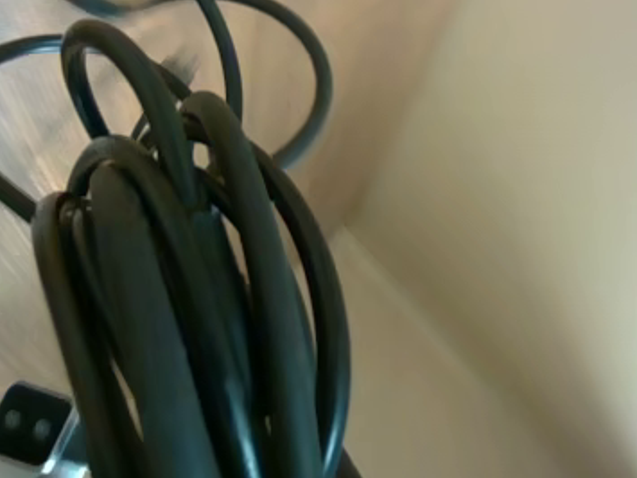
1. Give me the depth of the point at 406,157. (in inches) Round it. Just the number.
30
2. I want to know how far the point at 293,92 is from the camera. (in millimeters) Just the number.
449
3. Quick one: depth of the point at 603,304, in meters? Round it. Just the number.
0.64
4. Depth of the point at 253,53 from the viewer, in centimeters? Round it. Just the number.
37
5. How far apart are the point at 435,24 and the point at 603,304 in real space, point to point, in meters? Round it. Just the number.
0.35
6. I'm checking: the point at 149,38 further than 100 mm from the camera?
Yes
